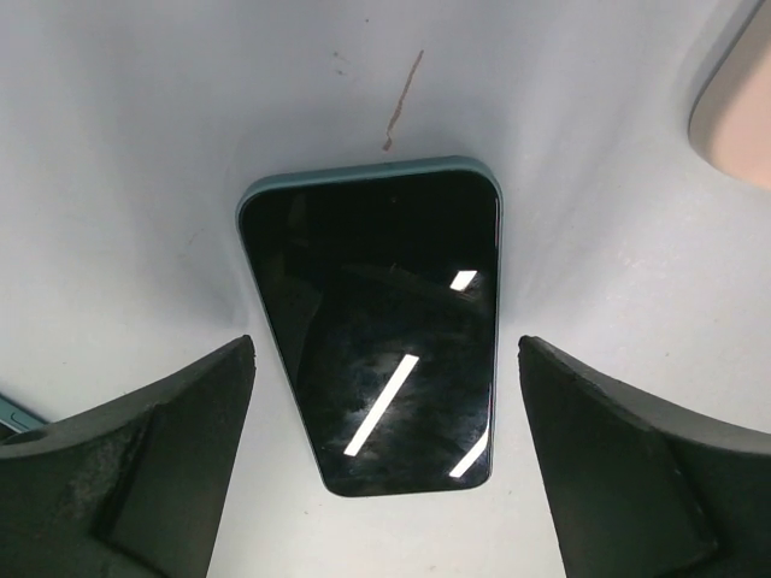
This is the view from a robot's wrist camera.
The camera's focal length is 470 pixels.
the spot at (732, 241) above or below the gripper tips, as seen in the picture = above
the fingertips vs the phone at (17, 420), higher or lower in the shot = higher
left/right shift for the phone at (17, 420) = 13.7 cm left
